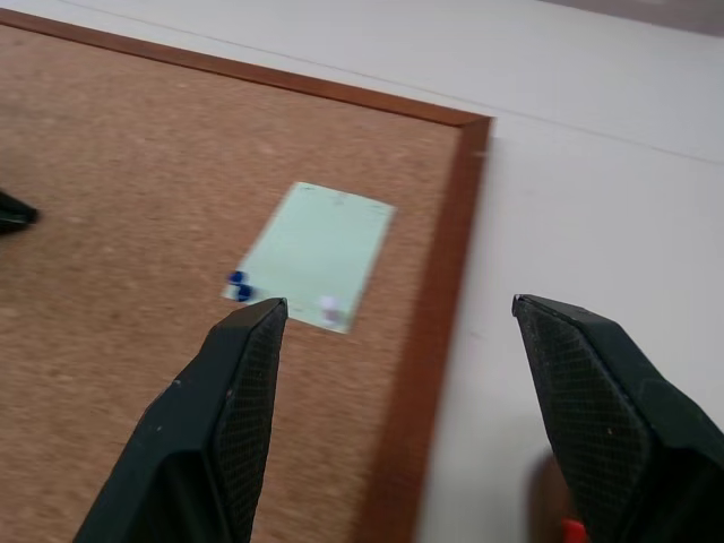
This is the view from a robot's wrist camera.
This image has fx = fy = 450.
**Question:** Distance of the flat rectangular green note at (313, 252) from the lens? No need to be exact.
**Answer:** In this image, the depth of the flat rectangular green note at (313, 252) is roughly 19 cm.

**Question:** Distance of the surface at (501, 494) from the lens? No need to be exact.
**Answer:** In this image, the depth of the surface at (501, 494) is roughly 14 cm.

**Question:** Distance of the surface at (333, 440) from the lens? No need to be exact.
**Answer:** In this image, the depth of the surface at (333, 440) is roughly 14 cm.

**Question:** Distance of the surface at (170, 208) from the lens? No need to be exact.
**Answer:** In this image, the depth of the surface at (170, 208) is roughly 20 cm.

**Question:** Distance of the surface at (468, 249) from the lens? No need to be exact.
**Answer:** In this image, the depth of the surface at (468, 249) is roughly 20 cm.

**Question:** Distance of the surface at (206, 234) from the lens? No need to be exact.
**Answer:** In this image, the depth of the surface at (206, 234) is roughly 19 cm.

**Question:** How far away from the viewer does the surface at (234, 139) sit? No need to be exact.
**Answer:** The picture puts the surface at (234, 139) at a depth of 24 cm.

